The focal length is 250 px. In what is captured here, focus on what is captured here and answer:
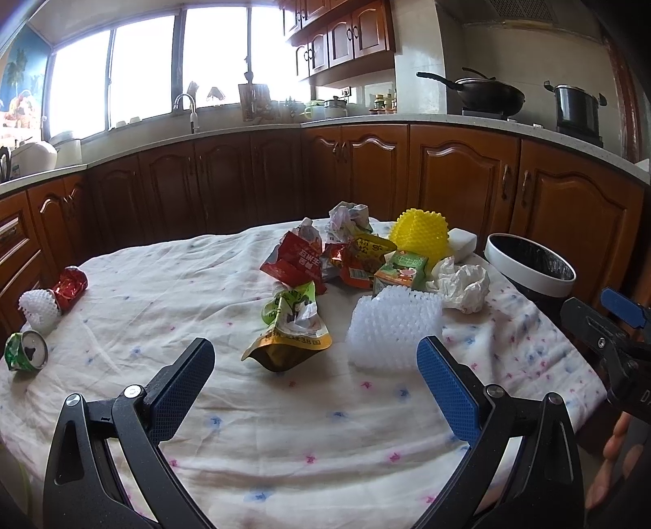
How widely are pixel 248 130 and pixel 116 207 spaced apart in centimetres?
93.2

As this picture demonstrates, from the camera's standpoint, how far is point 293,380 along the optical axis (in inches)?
7.75

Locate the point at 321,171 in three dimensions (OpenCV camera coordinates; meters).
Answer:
(0.048, -0.586, 1.452)

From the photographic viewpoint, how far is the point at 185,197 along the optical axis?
1.330 m

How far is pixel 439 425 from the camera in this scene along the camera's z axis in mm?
144

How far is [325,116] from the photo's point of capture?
1.553 m

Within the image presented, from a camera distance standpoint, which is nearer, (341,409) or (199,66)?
(341,409)

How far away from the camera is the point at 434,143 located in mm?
749

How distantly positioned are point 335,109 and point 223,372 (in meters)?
1.785

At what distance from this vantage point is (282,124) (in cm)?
143.9

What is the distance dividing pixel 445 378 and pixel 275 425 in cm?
13.4

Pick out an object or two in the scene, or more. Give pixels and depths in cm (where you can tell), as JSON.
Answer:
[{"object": "green can", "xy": [27, 356]}, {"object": "cloth-covered table", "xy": [171, 301], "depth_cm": 29.8}, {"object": "yellow foam net", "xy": [419, 234]}, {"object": "small white net", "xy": [39, 311]}, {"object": "red wrapper", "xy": [71, 285]}, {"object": "green carton", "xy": [401, 269], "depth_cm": 29.9}]

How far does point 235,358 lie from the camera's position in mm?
218

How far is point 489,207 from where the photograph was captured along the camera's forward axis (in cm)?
64.7

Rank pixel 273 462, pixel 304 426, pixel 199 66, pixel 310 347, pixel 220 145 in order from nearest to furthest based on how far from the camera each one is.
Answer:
pixel 273 462 < pixel 304 426 < pixel 310 347 < pixel 220 145 < pixel 199 66

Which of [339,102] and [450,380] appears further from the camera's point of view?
[339,102]

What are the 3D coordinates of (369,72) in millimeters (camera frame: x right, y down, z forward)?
(422, -1459, 1430)

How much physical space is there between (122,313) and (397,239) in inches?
16.16
